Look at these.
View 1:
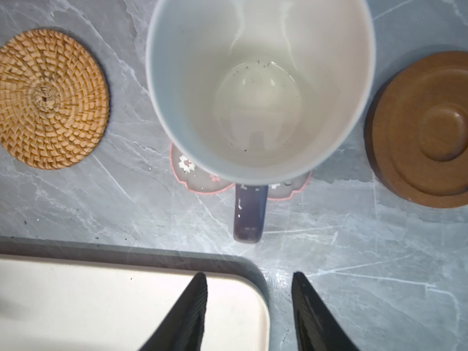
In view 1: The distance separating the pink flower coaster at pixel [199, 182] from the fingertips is 9 centimetres.
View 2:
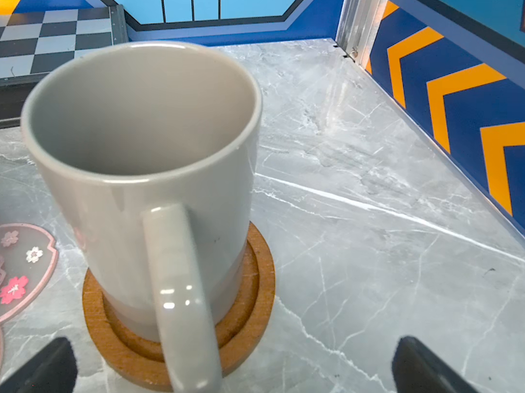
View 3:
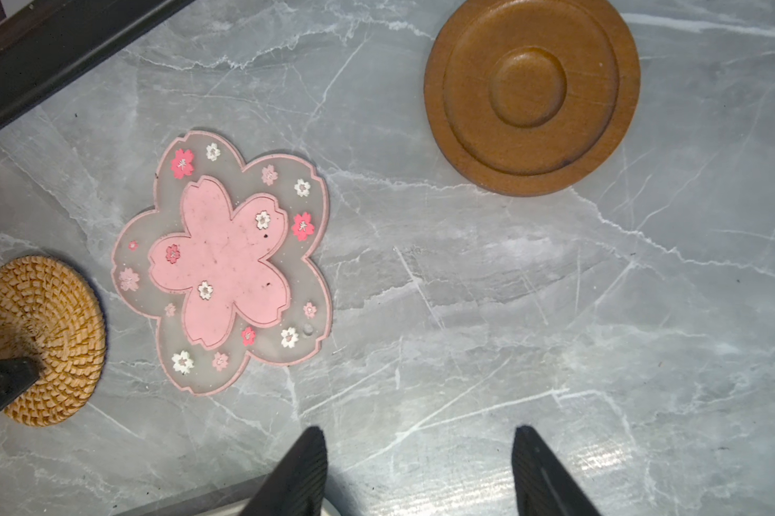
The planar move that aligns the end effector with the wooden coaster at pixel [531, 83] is 6 centimetres right and 7 centimetres up.
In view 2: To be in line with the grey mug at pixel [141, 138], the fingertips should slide 4 centimetres left.
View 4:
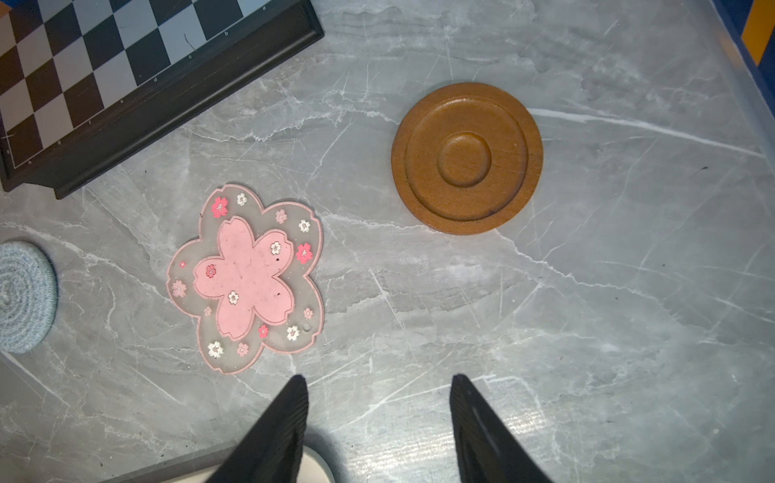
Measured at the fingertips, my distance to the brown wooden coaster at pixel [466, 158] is 17 centimetres.
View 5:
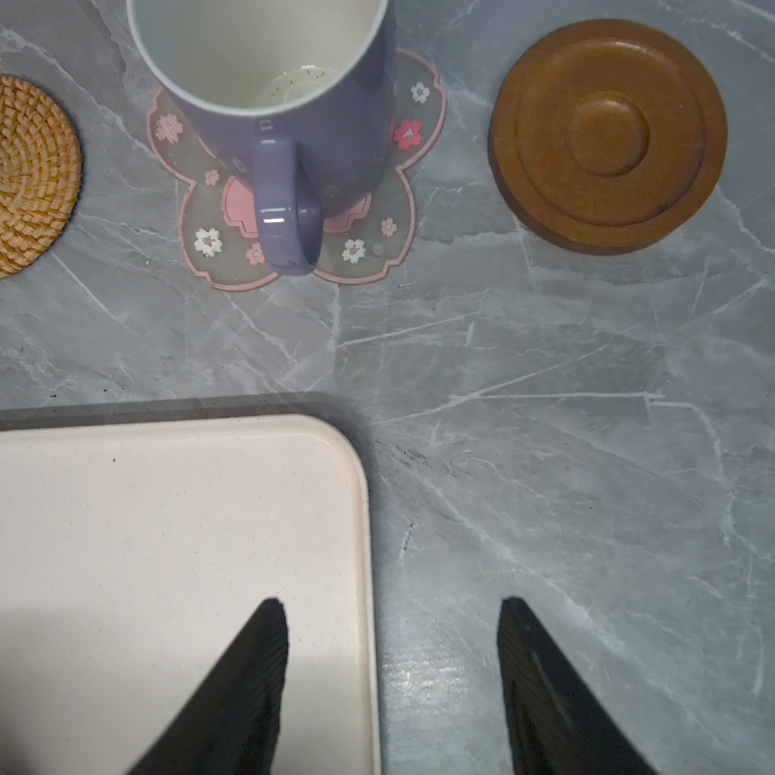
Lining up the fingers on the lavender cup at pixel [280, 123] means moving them 3 centimetres left and 9 centimetres up.
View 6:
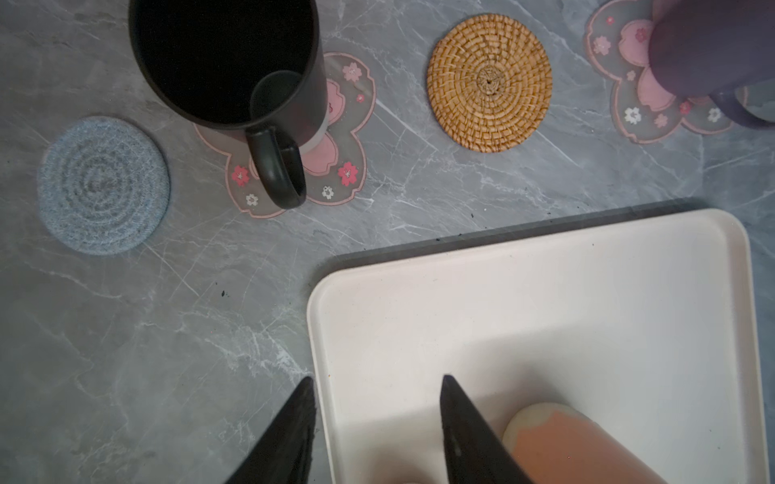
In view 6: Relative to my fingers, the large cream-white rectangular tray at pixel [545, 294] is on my right.
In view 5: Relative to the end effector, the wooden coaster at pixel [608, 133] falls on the right.
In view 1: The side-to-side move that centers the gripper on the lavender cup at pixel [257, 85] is 1 centimetre right.
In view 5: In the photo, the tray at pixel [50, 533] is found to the left of the gripper.
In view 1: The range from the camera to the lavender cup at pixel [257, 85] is 16 centimetres.
